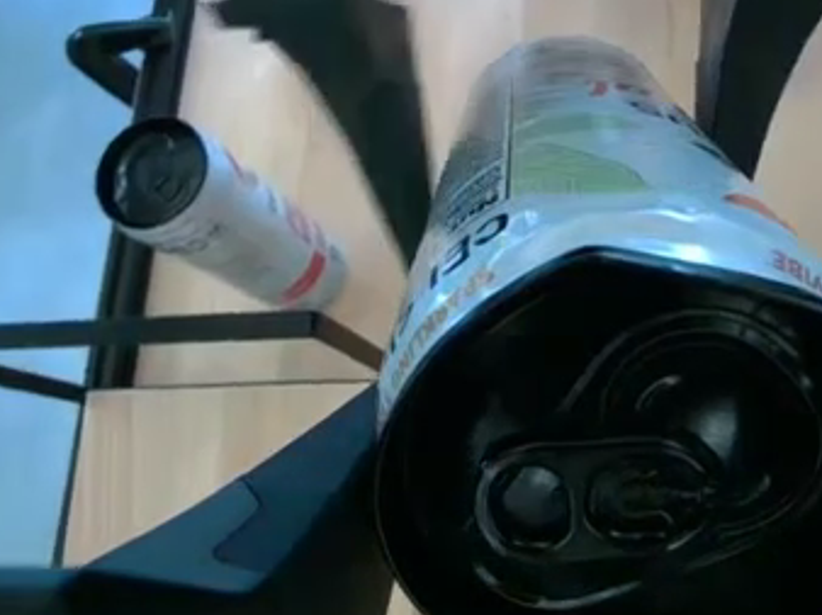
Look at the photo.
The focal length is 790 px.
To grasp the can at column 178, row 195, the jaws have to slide left.
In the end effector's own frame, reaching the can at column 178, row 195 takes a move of 15.6 cm left, 2.8 cm down and 23.5 cm forward.
